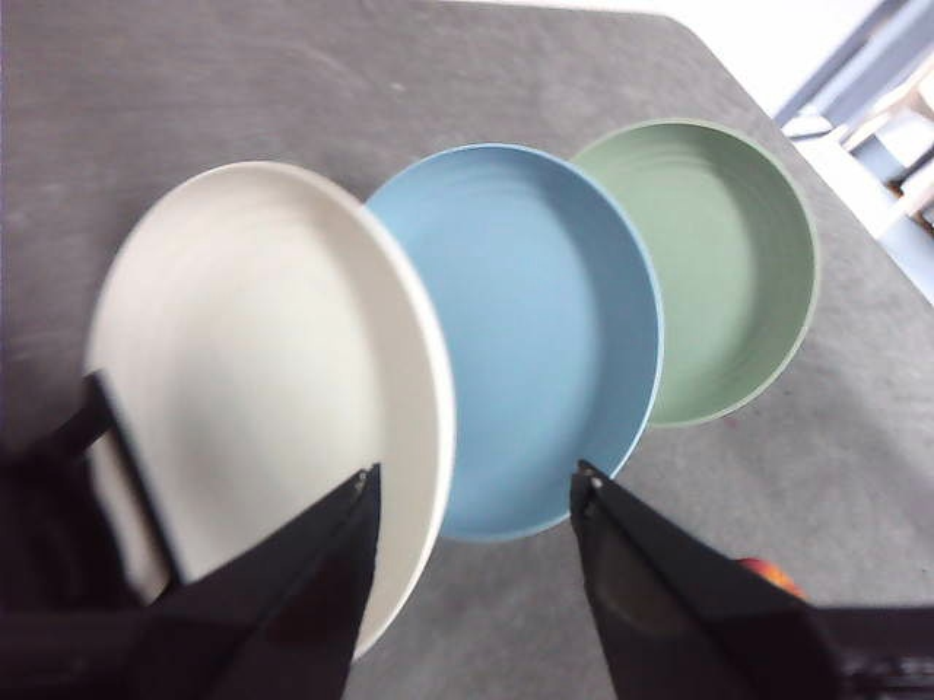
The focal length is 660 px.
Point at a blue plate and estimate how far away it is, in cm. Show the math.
Location: (533, 266)
Edges: (489, 145), (567, 489)
Apparent size = √((567 - 489)² + (489 - 145)²) = 353 px
Actual size ≈ 17.7 cm
Depth = focal length × actual size / apparent size = 660 × 17.7 / 353 = 33.1 cm
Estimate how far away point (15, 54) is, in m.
0.451
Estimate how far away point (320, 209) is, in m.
0.265
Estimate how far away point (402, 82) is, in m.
0.617
